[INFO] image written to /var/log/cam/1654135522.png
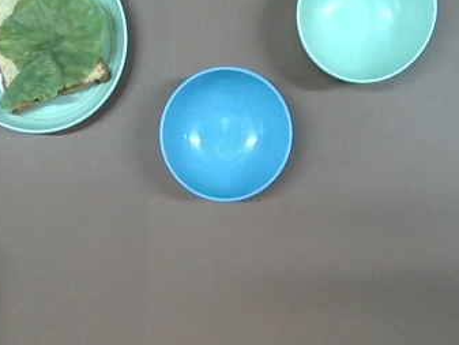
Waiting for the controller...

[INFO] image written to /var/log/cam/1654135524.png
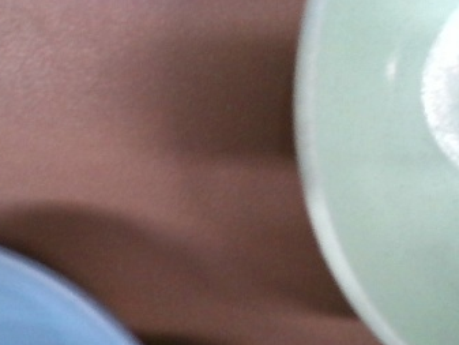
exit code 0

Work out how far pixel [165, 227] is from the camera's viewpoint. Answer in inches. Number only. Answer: 5.8
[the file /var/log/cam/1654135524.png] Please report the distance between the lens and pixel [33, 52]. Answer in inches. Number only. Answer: 5.4
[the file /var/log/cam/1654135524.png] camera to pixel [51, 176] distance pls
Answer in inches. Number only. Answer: 5.7
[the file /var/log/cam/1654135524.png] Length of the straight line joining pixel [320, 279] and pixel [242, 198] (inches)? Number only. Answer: 1.3
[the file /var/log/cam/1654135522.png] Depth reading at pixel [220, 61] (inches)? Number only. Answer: 23.5
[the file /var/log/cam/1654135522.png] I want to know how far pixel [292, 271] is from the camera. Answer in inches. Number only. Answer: 24.2
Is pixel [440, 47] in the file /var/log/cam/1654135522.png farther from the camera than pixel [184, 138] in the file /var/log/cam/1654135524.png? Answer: Yes.
